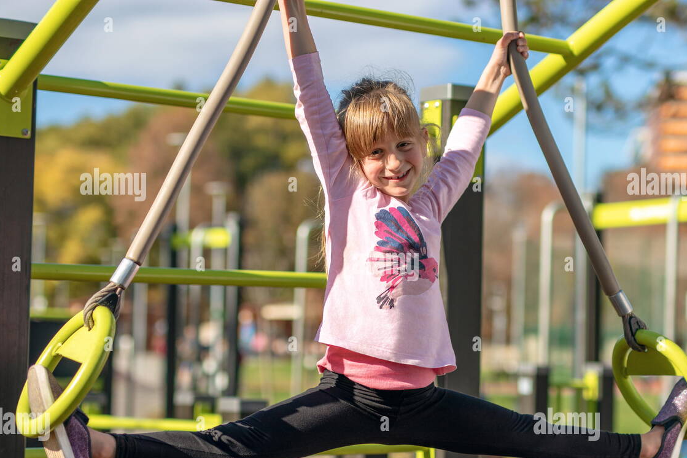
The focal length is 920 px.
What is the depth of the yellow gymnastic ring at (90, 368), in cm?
167.6
